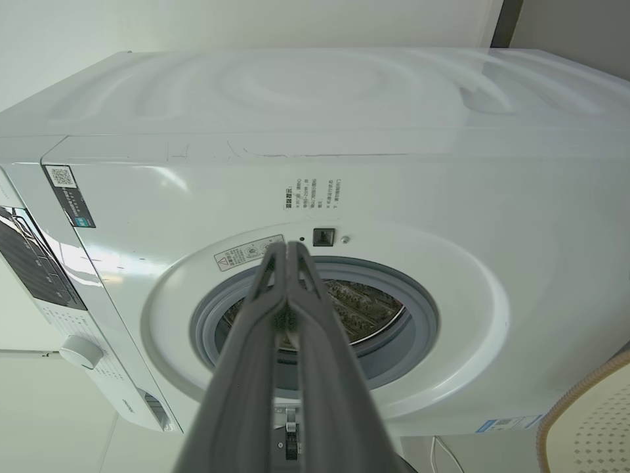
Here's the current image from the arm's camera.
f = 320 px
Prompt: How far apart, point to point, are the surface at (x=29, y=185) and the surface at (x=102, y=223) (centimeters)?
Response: Close to 6.7 centimeters.

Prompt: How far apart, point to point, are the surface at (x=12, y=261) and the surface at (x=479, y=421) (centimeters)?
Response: Close to 79.4 centimeters.

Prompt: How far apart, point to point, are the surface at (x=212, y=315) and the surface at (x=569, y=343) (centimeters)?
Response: Close to 49.4 centimeters.

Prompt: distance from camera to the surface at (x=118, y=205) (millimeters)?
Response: I'd estimate 273 millimeters.

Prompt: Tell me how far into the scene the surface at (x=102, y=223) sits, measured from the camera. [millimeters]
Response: It's roughly 284 millimeters from the lens.

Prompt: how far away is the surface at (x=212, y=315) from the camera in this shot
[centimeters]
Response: It's roughly 40.1 centimeters from the lens.

